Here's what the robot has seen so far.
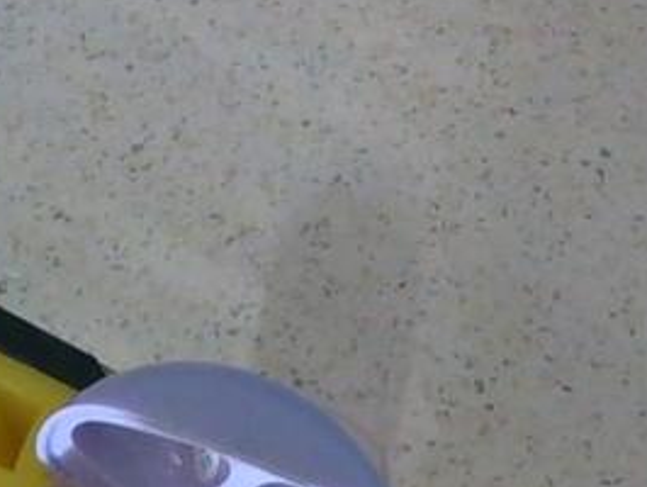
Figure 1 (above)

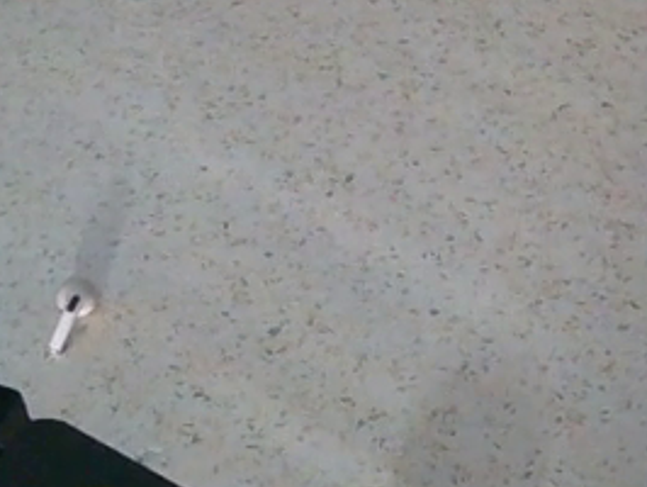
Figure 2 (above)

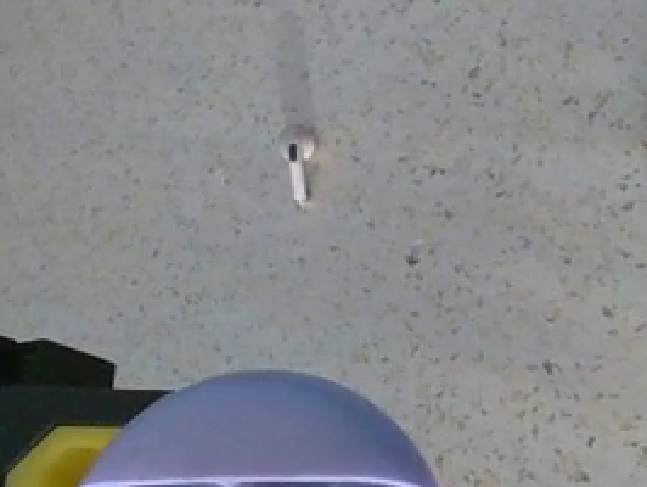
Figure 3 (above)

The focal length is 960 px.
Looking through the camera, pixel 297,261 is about 40.3 centimetres away.
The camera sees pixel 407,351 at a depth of 35.5 centimetres.
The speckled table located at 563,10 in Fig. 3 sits 35.3 centimetres from the camera.
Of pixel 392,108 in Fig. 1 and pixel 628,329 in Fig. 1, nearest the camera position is pixel 628,329 in Fig. 1.
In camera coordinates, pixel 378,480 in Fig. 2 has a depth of 32.9 centimetres.
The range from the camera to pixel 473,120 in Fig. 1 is 36.5 centimetres.
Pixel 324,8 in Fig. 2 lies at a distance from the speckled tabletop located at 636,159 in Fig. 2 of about 17.7 centimetres.
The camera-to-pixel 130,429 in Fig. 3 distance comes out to 11.6 centimetres.
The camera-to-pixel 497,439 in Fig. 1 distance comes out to 29.7 centimetres.
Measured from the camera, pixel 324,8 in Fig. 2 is 50.1 centimetres away.
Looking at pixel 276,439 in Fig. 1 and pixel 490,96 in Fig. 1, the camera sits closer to pixel 276,439 in Fig. 1.
